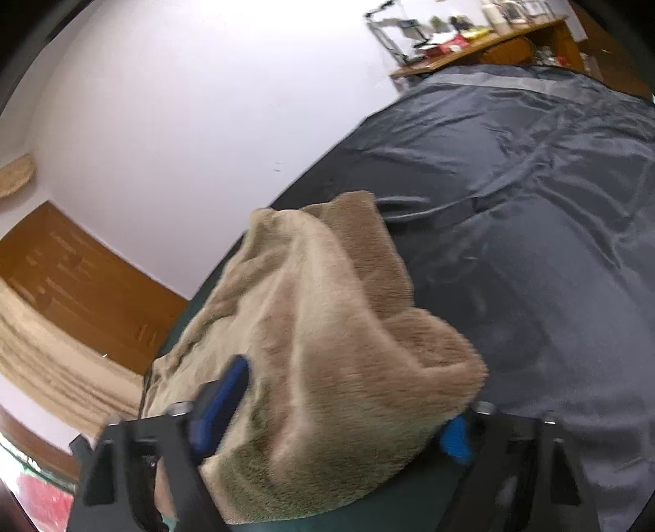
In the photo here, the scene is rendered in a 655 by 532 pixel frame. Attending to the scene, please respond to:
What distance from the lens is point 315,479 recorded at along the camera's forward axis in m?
0.095

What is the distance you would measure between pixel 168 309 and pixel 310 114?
5.708 feet

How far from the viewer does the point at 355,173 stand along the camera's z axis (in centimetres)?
31.3

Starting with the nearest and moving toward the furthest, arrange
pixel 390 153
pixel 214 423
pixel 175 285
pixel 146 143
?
pixel 214 423, pixel 390 153, pixel 146 143, pixel 175 285

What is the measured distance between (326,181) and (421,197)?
207mm

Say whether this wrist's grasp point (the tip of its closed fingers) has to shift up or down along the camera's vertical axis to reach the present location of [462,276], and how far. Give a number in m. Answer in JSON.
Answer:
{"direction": "up", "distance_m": 0.044}

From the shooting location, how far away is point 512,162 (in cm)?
14.3

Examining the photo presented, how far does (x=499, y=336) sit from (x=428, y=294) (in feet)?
0.178

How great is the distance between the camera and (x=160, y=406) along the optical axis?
290 millimetres

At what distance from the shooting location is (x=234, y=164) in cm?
136.8

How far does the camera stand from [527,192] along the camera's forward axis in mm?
126

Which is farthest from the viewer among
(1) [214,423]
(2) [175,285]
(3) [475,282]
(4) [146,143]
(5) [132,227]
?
(2) [175,285]

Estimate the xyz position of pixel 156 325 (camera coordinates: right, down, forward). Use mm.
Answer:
(-1276, 274, 1516)

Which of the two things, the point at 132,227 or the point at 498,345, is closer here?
the point at 498,345

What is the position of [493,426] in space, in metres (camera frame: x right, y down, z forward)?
(0.052, 0.044, 0.061)

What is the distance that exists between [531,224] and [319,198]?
0.930 feet

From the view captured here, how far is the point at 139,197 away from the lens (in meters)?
1.309

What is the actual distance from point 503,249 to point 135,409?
4.700 ft

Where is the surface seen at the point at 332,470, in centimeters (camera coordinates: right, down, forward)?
(0.0, 8.2, 9.4)

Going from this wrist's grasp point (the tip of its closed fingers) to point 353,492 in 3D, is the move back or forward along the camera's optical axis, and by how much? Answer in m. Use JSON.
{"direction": "back", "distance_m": 0.035}

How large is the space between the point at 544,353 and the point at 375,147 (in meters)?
0.335

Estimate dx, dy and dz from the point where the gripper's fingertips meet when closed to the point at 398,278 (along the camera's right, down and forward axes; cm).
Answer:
(4.0, -4.2, 2.3)

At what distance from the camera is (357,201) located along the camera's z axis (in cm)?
20.6

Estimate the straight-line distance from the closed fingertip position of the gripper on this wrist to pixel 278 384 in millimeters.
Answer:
42

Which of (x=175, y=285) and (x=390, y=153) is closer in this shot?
(x=390, y=153)

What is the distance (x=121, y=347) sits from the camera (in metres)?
1.150

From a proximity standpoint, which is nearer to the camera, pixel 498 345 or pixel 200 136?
pixel 498 345
